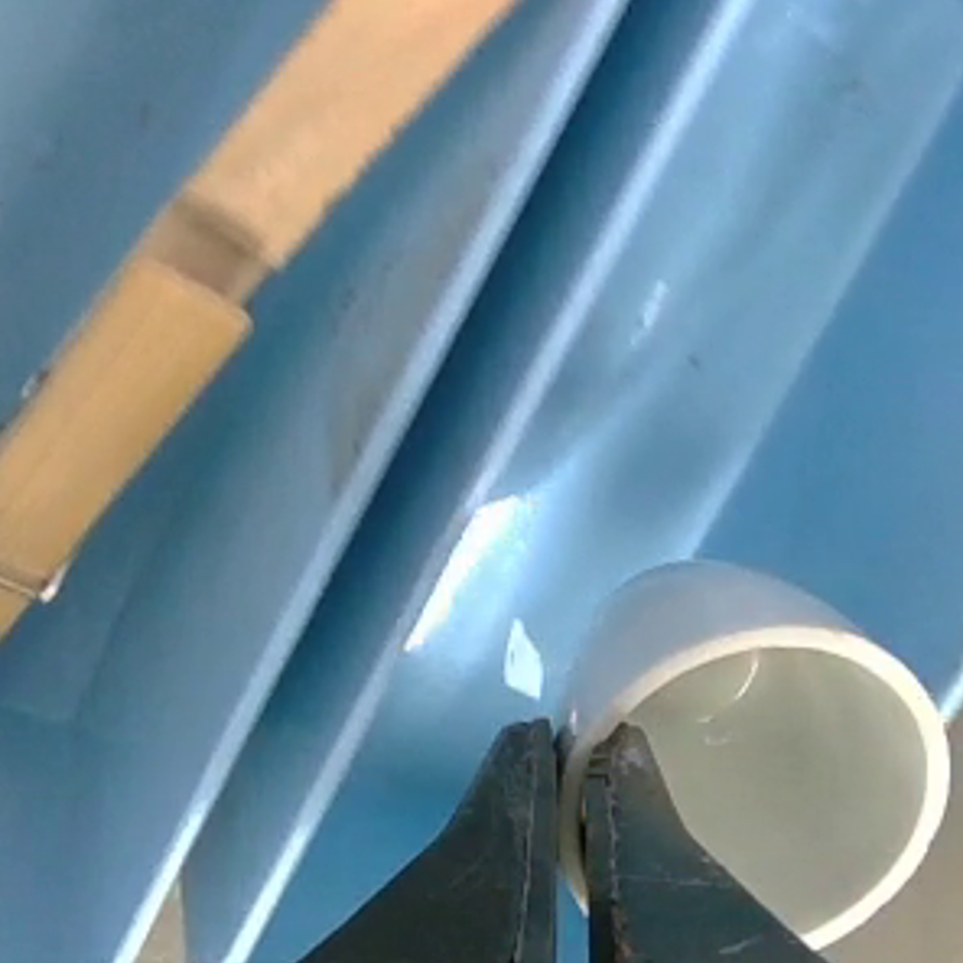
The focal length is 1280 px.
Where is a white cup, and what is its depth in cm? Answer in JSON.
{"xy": [801, 753], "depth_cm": 16.3}
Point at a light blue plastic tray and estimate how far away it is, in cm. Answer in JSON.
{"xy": [961, 95], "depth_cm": 20.0}
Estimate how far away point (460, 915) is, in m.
0.09
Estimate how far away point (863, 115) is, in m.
0.20
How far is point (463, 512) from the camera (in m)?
0.14
